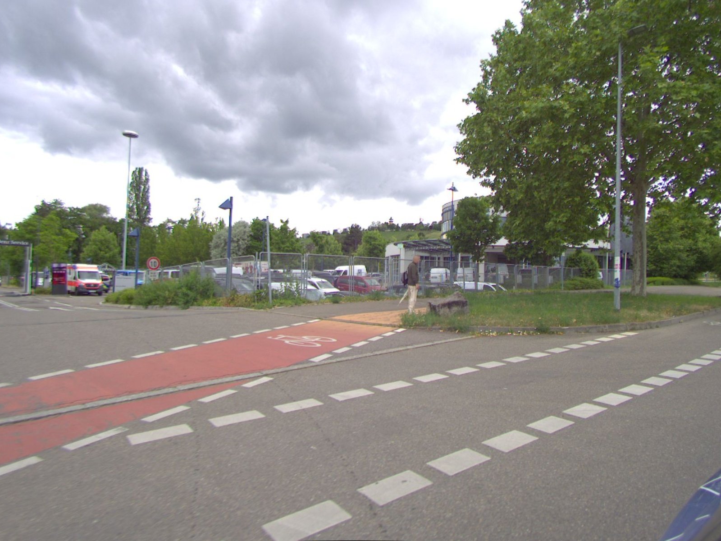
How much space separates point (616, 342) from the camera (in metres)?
9.05

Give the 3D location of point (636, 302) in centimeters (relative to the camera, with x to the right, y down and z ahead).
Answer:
(952, 105, 1559)

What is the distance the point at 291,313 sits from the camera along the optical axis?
1281 cm

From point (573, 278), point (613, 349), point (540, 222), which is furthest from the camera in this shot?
point (573, 278)

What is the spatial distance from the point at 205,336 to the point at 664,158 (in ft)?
49.4

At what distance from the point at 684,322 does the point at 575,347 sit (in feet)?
20.9

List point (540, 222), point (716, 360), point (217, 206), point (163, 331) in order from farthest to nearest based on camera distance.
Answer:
point (540, 222)
point (217, 206)
point (163, 331)
point (716, 360)

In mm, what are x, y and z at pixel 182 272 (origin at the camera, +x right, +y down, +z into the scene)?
(-7690, 100, 19258)

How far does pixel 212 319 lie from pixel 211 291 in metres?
6.21

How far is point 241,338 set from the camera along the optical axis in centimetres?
853

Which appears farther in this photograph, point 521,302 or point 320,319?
point 521,302

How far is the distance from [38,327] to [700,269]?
83296 mm

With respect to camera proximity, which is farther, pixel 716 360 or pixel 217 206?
pixel 217 206

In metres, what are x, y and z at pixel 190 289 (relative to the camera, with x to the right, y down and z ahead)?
(-6.96, 0.73, 18.21)

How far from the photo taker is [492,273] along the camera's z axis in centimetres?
2620

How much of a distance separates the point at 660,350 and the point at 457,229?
32.2 m

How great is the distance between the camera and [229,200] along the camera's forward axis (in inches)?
676

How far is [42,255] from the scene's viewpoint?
121ft

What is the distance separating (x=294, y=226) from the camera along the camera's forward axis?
204 feet

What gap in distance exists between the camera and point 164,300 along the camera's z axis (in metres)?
18.8

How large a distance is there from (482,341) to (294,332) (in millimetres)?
3876

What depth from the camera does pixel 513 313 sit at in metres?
11.3

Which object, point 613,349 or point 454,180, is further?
point 454,180
